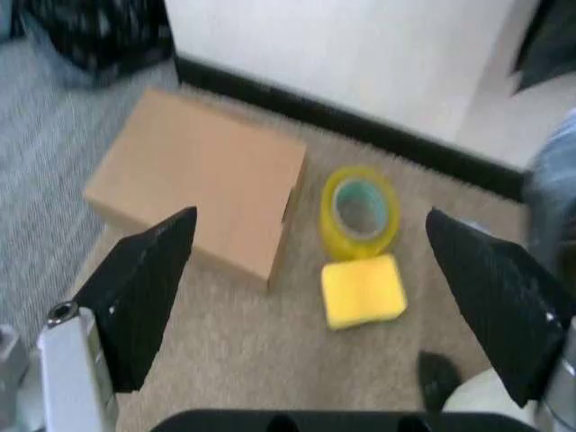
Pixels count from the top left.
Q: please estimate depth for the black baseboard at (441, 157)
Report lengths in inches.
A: 20.0
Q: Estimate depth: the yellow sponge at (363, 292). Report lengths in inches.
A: 16.5
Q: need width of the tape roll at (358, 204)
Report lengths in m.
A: 0.121
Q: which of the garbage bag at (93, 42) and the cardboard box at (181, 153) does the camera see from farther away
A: garbage bag
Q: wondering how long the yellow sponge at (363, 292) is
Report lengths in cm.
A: 11.5
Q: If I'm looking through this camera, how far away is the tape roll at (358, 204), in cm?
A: 48.0
